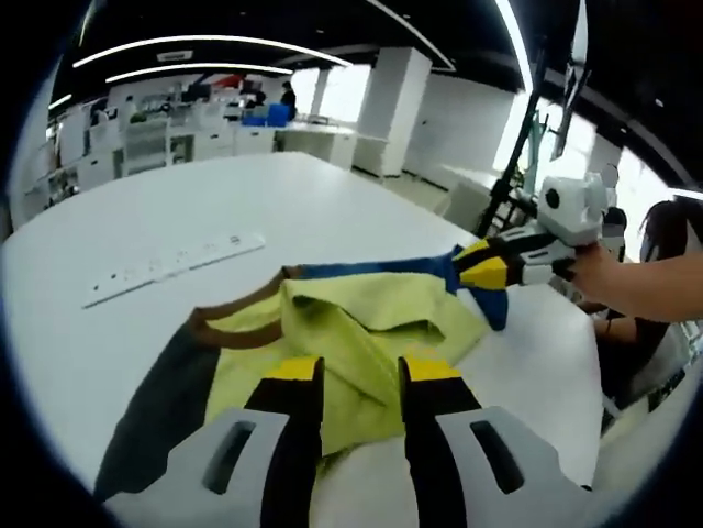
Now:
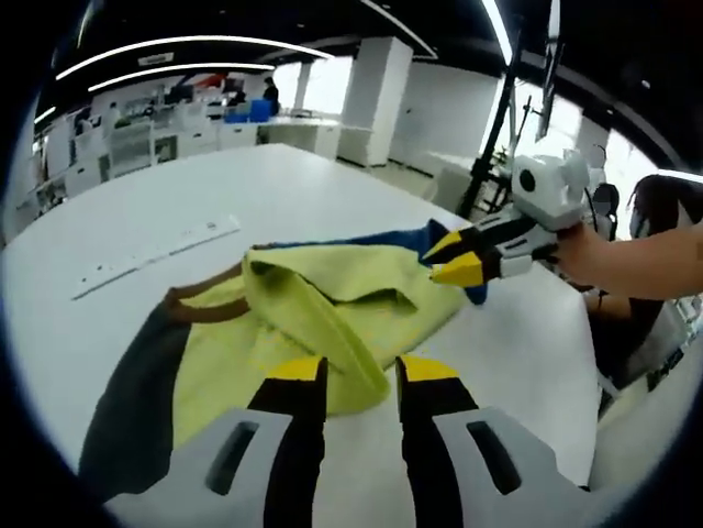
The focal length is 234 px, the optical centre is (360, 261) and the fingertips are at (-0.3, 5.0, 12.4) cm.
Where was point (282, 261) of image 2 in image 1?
[324, 294]
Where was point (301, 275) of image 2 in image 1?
[343, 309]
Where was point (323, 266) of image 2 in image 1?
[361, 297]
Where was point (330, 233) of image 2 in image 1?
[356, 255]
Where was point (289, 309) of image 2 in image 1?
[330, 342]
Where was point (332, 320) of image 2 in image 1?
[370, 352]
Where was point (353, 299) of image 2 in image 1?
[387, 329]
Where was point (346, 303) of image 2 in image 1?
[380, 332]
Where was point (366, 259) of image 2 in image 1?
[398, 286]
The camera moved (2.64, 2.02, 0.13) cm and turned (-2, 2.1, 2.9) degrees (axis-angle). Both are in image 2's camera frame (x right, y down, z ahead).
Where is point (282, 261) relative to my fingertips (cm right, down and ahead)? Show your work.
Match in image 1: (324, 294)
Lens distortion: small
Corrected for the turn = (324, 294) rotated by (2, -2.1, -2.9) degrees = (317, 288)
Disparity in x = 317 - 282 = 35 px
Pixels from centre = 317 - 360 = -43 px
Depth = (focal length · move right - pixels from centre · move ahead) / disparity = (234 · 2.64 - (-43) · 0.13) / 35 = (617.76 - (-5.59)) / 35 = 623.35 / 35 = 17.8 cm
Right of the camera ≈ -6.2 cm
Down from the camera ≈ 0.0 cm
Offset = (right, down, depth) - fingertips = (-6.2, 0.0, 17.8) - (-0.3, 5.0, 12.4) = (-5.9, -5.0, 5.4) cm
Between the fingers? no
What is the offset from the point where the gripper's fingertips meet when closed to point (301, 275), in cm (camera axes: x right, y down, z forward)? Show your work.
Match in image 1: (343, 309)
Lens distortion: small
Corrected for the turn = (343, 309) rotated by (2, -2.1, -2.9) degrees = (337, 302)
Disparity in x = 337 - 301 = 36 px
Pixels from centre = 337 - 360 = -23 px
Depth = (focal length · move right - pixels from centre · move ahead) / disparity = (234 · 2.64 - (-23) · 0.13) / 36 = (617.76 - (-2.99)) / 36 = 620.75 / 36 = 17.2 cm
Right of the camera ≈ -4.5 cm
Down from the camera ≈ 1.1 cm
Offset = (right, down, depth) - fingertips = (-4.5, 1.1, 17.2) - (-0.3, 5.0, 12.4) = (-4.2, -3.9, 4.8) cm
Between the fingers? no
